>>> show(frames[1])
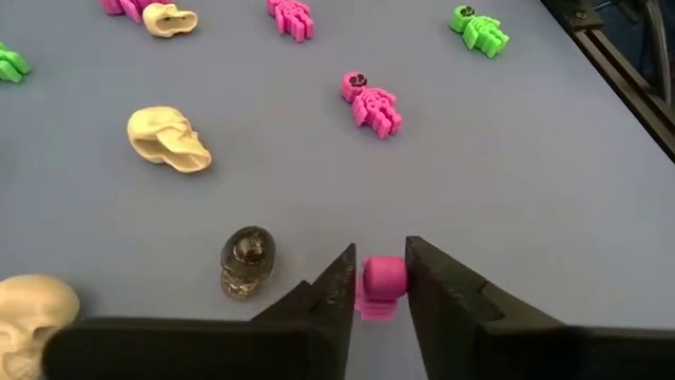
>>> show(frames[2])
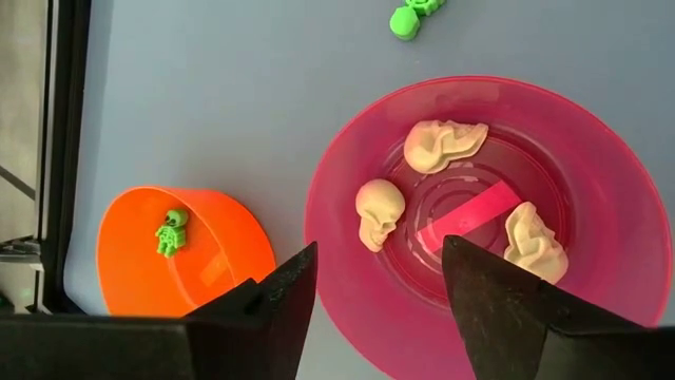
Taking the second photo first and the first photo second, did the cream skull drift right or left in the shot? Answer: left
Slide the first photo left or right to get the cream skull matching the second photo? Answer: right
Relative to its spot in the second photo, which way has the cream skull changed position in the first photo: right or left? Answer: left
